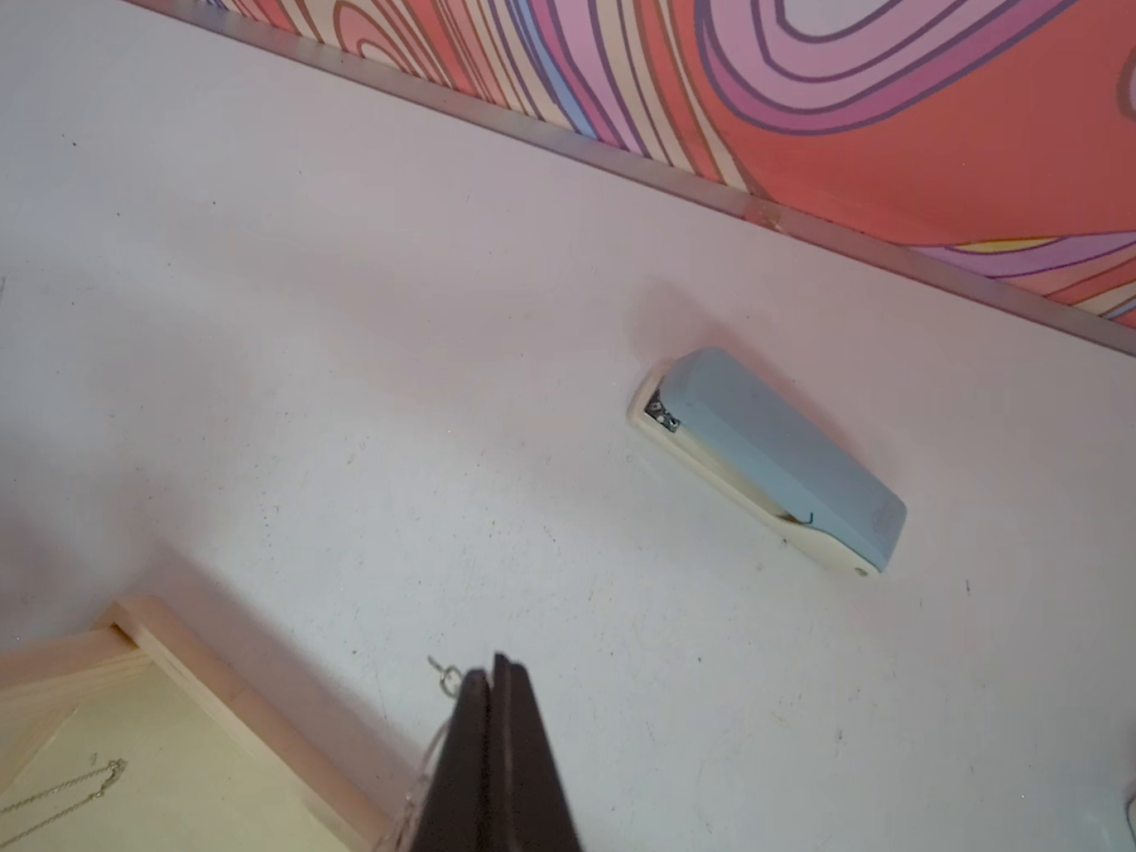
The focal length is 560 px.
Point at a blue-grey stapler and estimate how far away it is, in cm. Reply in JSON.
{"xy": [717, 417], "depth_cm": 28.1}
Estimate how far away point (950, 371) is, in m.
0.367
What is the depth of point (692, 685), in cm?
30.2
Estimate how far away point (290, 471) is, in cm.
31.5
